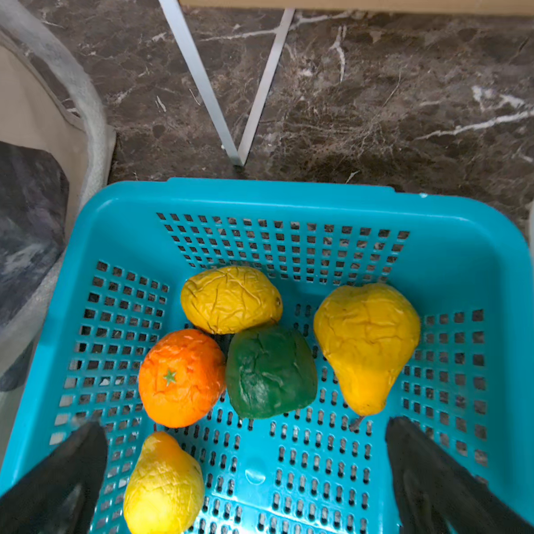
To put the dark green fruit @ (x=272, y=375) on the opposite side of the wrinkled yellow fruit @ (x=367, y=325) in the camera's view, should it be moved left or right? Right.
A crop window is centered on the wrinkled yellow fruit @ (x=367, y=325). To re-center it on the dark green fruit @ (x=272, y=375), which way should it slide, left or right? Left.
